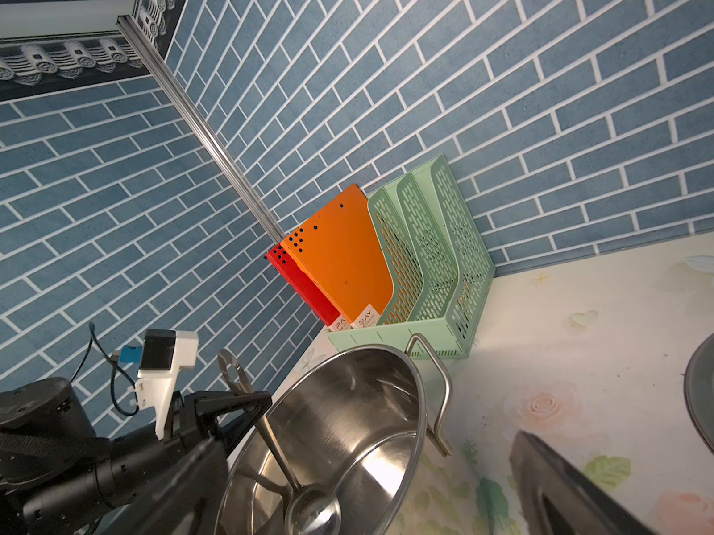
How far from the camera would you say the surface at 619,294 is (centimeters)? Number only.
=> 45.6
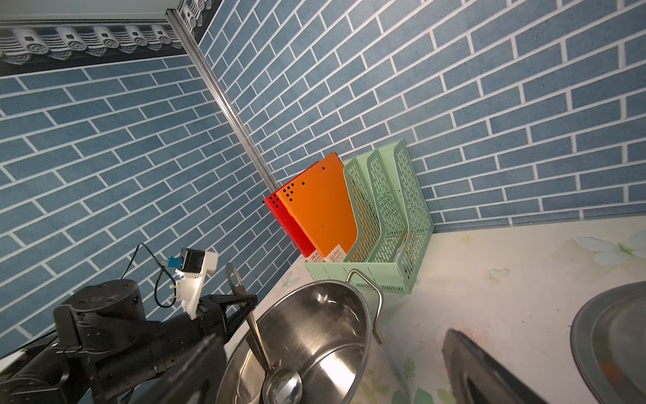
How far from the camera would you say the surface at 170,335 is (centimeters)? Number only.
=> 30.0
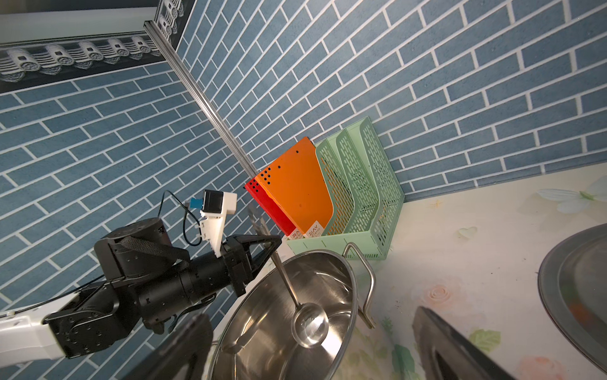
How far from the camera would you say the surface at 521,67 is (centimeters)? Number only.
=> 41.5
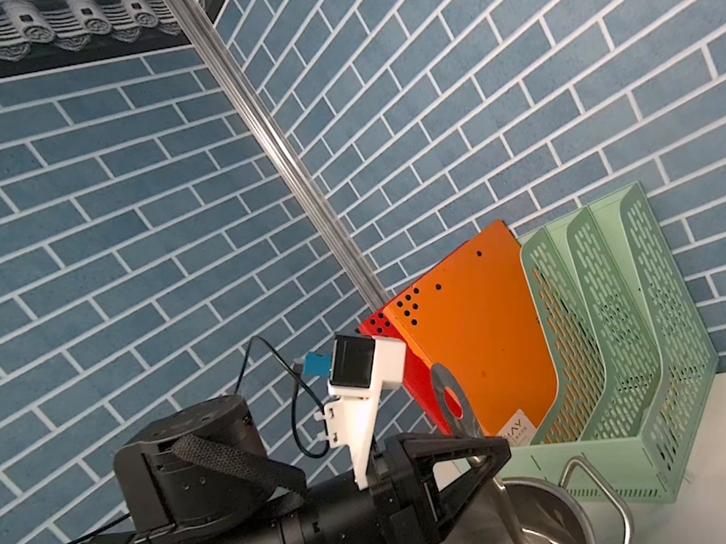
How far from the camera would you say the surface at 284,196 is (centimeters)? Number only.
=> 105.1
